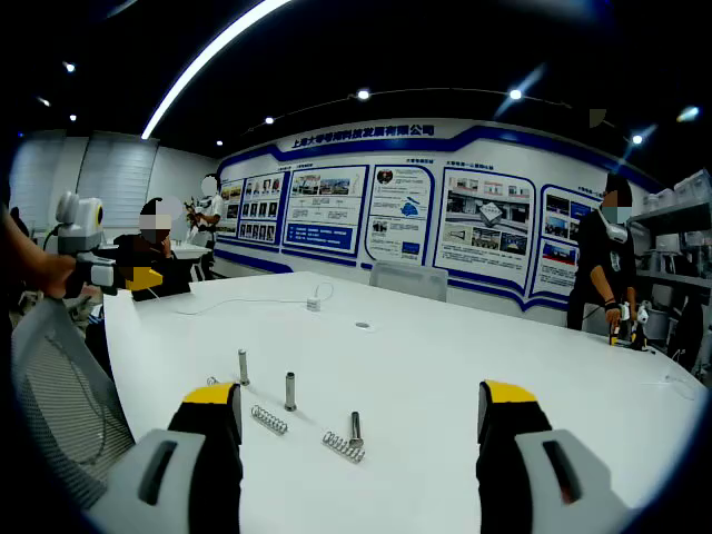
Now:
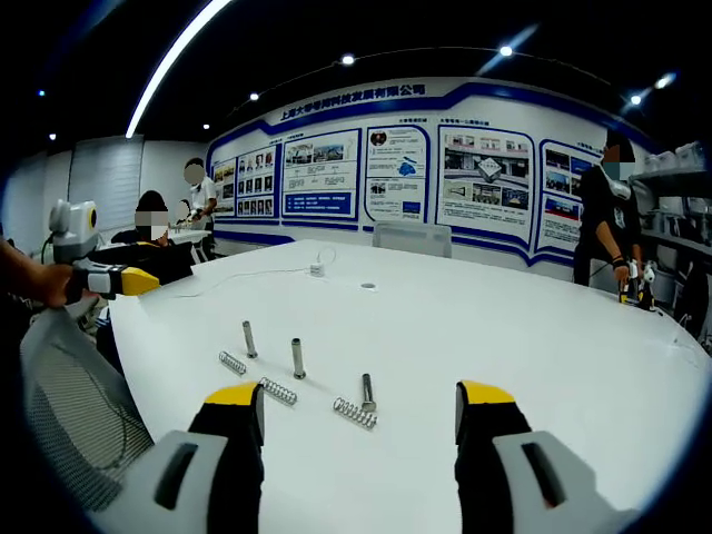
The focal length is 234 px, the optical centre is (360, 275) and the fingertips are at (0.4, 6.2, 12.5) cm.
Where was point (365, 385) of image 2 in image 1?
[354, 422]
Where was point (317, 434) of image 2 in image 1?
[306, 464]
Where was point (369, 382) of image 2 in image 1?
[358, 420]
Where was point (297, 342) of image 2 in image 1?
[291, 376]
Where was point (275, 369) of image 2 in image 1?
[267, 399]
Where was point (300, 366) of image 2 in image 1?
[292, 399]
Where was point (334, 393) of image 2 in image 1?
[324, 427]
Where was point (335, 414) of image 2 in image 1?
[324, 446]
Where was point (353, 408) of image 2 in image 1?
[342, 442]
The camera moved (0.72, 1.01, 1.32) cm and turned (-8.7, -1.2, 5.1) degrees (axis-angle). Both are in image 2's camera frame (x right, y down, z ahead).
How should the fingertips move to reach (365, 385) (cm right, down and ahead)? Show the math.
In image 1: (354, 422)
Lens distortion: too large to triangulate
Depth ≈ 26.1 cm
Right of the camera ≈ 0.6 cm
Down from the camera ≈ 13.3 cm
From the fingertips = (right, down, depth) - fingertips = (0.6, 13.3, 26.1) - (0.4, 6.2, 12.5) = (0.2, 7.1, 13.6) cm
Between the fingers? no
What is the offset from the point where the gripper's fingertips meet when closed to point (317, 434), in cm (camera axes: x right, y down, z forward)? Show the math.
In image 1: (306, 464)
Lens distortion: too large to triangulate
Depth ≈ 20.0 cm
Right of the camera ≈ -4.4 cm
Down from the camera ≈ 16.6 cm
From the fingertips = (right, down, depth) - fingertips = (-4.4, 16.6, 20.0) - (0.4, 6.2, 12.5) = (-4.8, 10.4, 7.5) cm
Between the fingers? no
